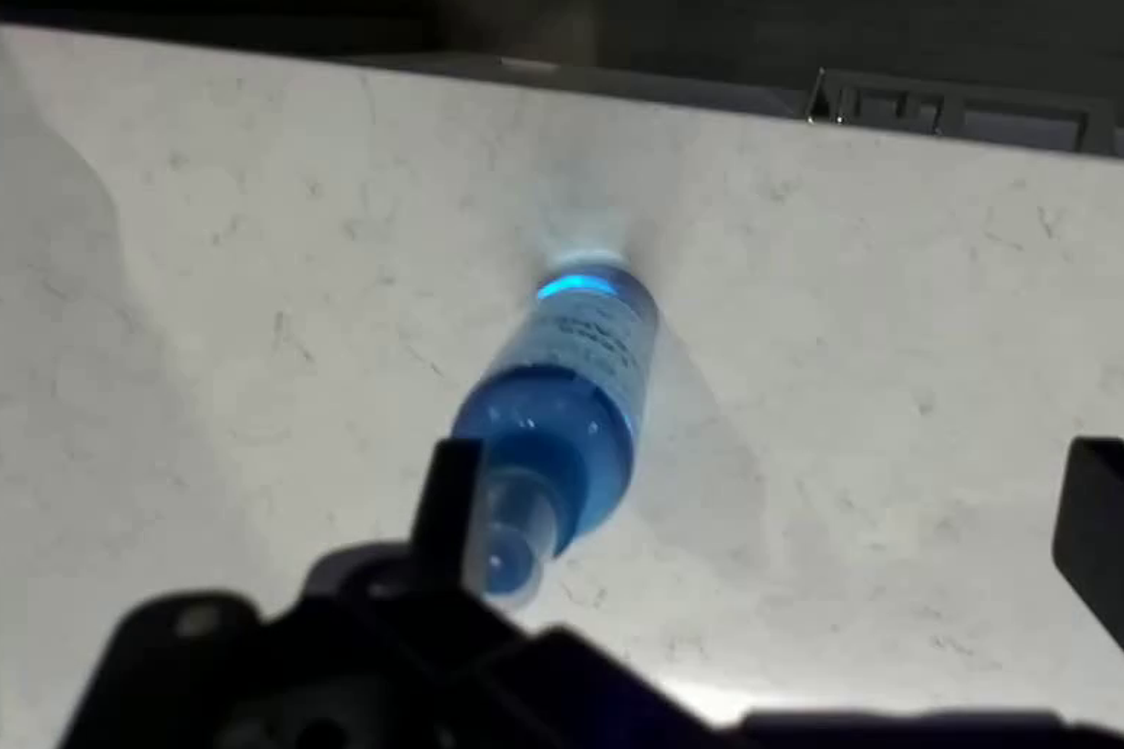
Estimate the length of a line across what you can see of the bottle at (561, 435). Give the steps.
Physical size ≈ 4.4 cm
Edge pixels: (480, 382), (630, 481)
Size in the image = √((630 - 480)² + (481 - 382)²) = 180 px
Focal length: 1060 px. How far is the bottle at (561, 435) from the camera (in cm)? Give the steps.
Depth = focal length × physical size / size in the image = 1060 × 4.4 / 180 = 25.9 cm
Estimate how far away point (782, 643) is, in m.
0.430
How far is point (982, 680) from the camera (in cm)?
42.6
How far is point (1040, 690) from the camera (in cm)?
42.4
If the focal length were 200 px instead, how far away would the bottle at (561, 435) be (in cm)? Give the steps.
Depth = focal length × physical size / size in the image = 200 × 4.4 / 180 = 4.9 cm
